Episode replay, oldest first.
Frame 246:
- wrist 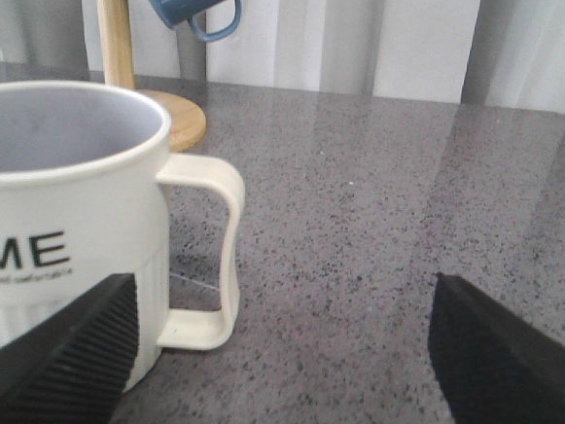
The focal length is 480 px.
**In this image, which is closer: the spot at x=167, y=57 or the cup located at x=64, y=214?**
The cup located at x=64, y=214

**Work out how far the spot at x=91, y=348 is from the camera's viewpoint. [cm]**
9.3 cm

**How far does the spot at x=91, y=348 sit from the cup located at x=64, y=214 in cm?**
5.0 cm

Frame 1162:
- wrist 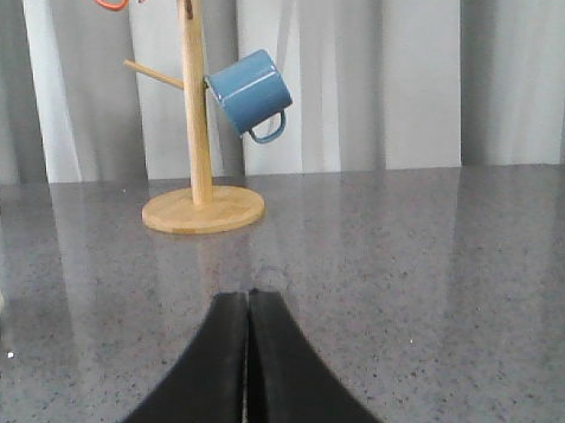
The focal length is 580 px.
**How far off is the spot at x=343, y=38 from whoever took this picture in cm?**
71.8 cm

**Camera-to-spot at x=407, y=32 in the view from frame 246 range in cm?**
48.1 cm

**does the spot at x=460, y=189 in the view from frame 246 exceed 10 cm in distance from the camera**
Yes

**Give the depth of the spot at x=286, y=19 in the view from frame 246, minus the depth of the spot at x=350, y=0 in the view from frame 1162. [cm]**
-22.3 cm

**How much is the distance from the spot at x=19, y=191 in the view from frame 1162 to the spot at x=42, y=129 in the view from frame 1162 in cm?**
8.7 cm

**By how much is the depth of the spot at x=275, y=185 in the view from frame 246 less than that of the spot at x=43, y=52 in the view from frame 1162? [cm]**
38.0 cm

